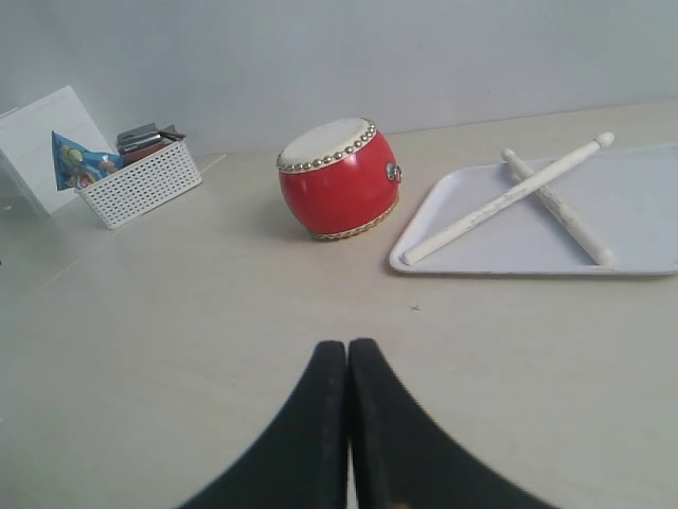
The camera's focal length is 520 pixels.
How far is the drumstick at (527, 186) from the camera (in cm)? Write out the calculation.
Actual size ≈ 23.3 cm
Endpoints: (404, 261), (614, 135)
Size in pixels = √((614 − 404)² + (261 − 135)²) = 245 px
Distance = focal length × actual size ÷ size in pixels = 520 × 23.3 ÷ 245 = 49.5 cm
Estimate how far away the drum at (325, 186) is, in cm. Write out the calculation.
Actual size ≈ 13.6 cm
Endpoints: (288, 205), (392, 153)
Size in pixels = √((392 − 288)² + (205 − 153)²) = 116 px
Distance = focal length × actual size ÷ size in pixels = 520 × 13.6 ÷ 116 = 61.0 cm
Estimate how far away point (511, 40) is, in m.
0.666
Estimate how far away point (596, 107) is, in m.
0.658
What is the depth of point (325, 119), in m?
0.933
